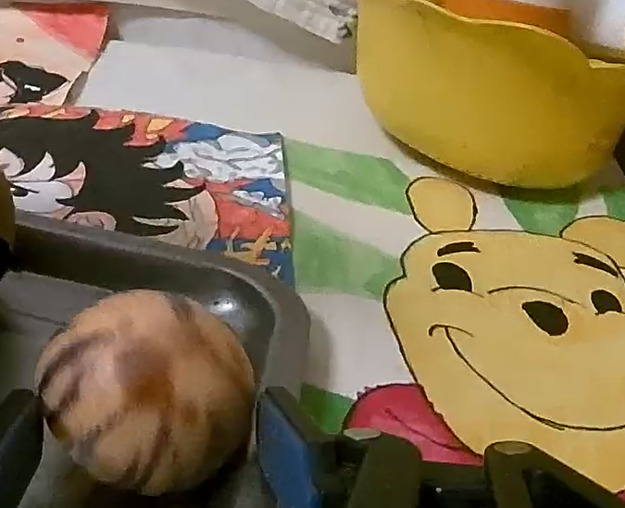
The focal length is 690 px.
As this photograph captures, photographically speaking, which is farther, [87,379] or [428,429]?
[428,429]

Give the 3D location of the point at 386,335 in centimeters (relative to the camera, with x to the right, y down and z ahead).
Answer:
(2.8, 3.0, 25.8)

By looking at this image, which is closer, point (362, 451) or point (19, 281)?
point (362, 451)

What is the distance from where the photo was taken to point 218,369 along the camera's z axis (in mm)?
140

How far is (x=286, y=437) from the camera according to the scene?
118 millimetres

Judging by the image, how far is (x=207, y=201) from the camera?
317 mm

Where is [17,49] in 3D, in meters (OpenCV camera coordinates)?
(-0.206, -0.148, 0.446)

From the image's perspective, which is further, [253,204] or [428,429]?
[253,204]

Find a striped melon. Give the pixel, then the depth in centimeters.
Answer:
(143,402), 12.9 centimeters

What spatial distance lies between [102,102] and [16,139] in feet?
0.280

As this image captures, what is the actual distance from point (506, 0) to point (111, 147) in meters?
0.228

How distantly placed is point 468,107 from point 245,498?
257mm

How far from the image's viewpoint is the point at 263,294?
0.233 m

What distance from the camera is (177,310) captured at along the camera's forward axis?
0.144m

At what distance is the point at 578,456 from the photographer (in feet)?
0.745

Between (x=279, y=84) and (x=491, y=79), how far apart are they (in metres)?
0.181

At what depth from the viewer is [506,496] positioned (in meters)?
0.082

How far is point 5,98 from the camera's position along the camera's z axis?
0.378 meters
